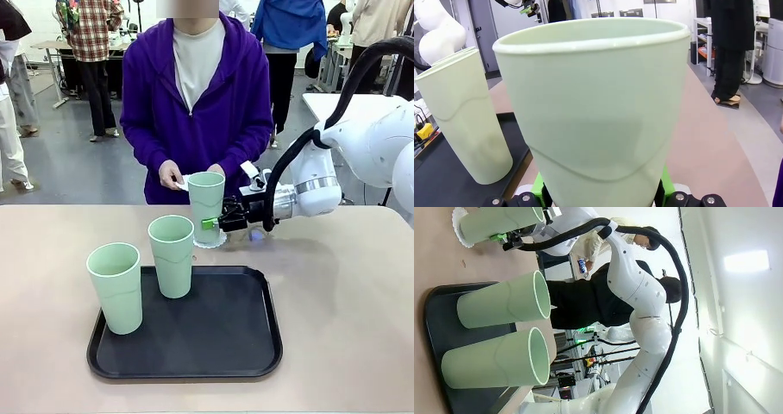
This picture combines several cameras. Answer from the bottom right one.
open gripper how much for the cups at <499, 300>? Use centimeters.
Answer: 7.0 centimetres
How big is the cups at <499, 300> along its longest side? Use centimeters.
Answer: 17.0 centimetres
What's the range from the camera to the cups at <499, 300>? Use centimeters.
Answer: 46.0 centimetres
